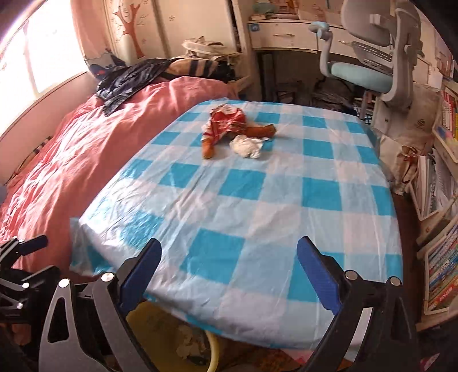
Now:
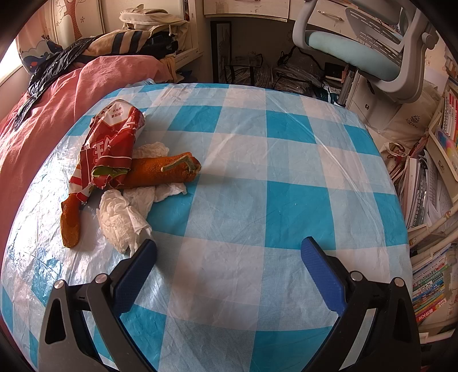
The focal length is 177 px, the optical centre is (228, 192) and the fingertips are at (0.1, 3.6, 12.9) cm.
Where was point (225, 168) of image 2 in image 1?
[285, 135]
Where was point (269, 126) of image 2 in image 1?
[304, 122]
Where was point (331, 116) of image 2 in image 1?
[337, 117]
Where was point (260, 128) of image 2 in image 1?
[300, 122]
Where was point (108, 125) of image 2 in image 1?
[225, 113]
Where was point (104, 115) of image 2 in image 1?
[220, 109]
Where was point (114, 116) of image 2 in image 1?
[227, 110]
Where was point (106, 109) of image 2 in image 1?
[220, 107]
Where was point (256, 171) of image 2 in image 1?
[298, 136]
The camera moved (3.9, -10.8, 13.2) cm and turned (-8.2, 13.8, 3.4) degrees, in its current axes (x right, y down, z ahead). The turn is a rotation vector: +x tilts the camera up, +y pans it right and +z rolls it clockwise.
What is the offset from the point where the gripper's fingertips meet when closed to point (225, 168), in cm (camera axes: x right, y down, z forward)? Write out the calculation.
Match in image 1: (285, 135)
Lens distortion: too large to triangulate
Depth ≈ 15.2 cm
Right of the camera = (x - centre x) × depth / focal length = (225 - 228) × 15.2 / 177 = -0.3 cm
Down from the camera = (y - centre y) × depth / focal length = (168 - 192) × 15.2 / 177 = -2.1 cm
Offset = (right, down, depth) - fingertips = (-0.3, -2.1, 15.2) - (0.1, 3.6, 12.9) = (-0.4, -5.7, 2.3) cm
Between the fingers? no
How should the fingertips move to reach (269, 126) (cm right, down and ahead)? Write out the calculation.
Match in image 1: (304, 122)
Lens distortion: too large to triangulate
Depth ≈ 18.6 cm
Right of the camera ≈ 4.6 cm
Down from the camera ≈ -7.5 cm
Offset = (right, down, depth) - fingertips = (4.6, -7.5, 18.6) - (0.1, 3.6, 12.9) = (4.5, -11.1, 5.7) cm
Between the fingers? no
